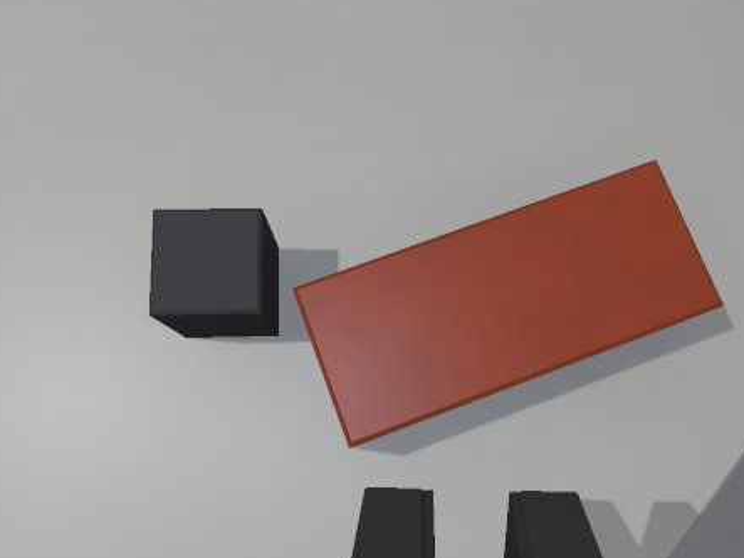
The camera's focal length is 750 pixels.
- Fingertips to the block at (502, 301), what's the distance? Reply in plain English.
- Measured at the fingertips, my distance to the block at (502, 301) is 0.11 m.
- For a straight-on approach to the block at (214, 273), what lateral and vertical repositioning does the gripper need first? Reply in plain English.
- In the wrist camera view, aligning the jaws with the block at (214, 273) takes a move of 0.07 m left and 0.00 m up.
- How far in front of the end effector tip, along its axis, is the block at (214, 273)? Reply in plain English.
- Looking down the gripper's axis, the fingertips are behind the block at (214, 273) by 0.10 m.
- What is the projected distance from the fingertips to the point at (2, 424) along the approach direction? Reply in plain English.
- The forward distance from the fingertips along the gripper's pointing direction to the point at (2, 424) is 0.11 m.
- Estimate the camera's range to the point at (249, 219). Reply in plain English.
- The point at (249, 219) has a depth from the camera of 0.22 m.
